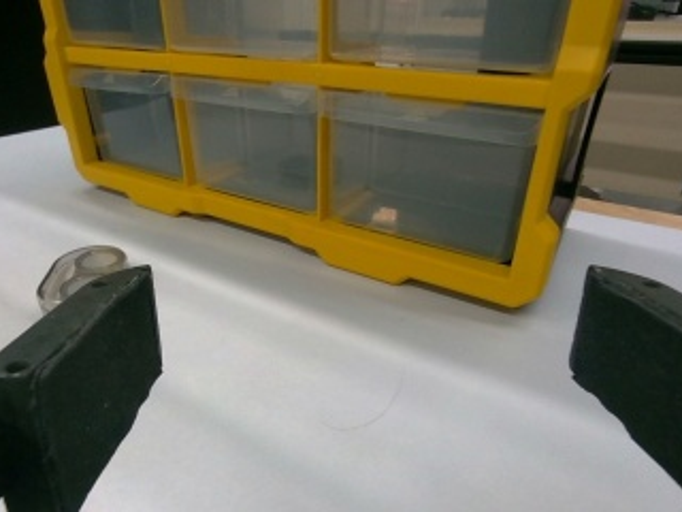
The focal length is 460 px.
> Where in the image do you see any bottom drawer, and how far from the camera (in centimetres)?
column 386, row 216, 28cm
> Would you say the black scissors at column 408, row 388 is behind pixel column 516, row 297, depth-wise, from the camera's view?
I can't spot any black scissors.
